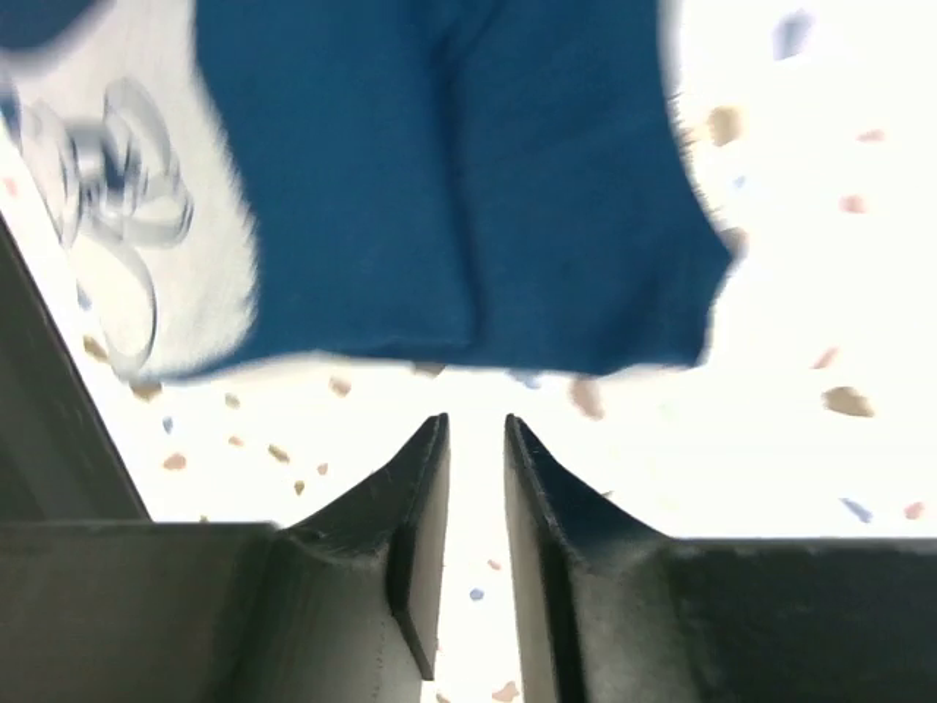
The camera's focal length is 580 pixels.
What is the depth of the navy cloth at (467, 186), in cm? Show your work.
True span ≈ 15.4 cm
Opposite edges: (243, 186), (688, 186)
Span in pixels = 688 − 243 = 445 px
Depth = focal length × true span / span in pixels = 580 × 15.4 / 445 = 20.1 cm
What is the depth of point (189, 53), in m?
0.185
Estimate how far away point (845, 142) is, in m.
0.185
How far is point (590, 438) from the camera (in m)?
0.237
